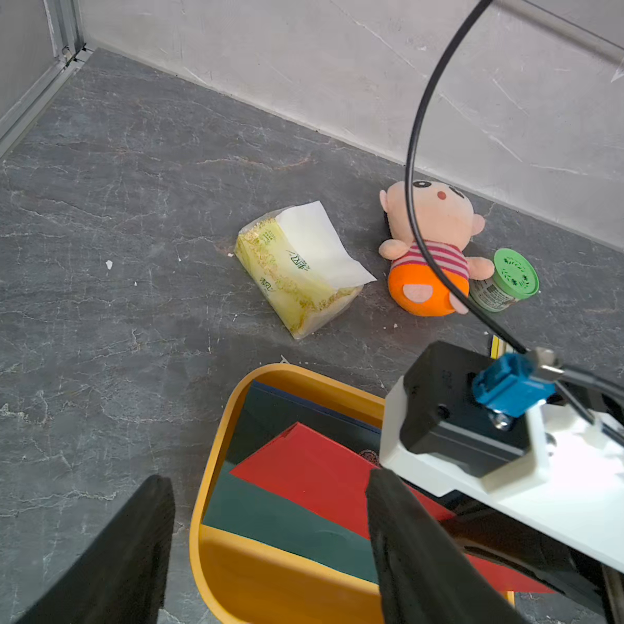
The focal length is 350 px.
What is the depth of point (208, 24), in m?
0.49
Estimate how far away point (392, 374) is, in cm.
39.3
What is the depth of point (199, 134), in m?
0.48
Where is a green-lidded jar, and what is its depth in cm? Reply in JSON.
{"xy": [513, 274], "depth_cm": 45.1}
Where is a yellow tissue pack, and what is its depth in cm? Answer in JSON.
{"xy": [295, 271], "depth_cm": 36.3}
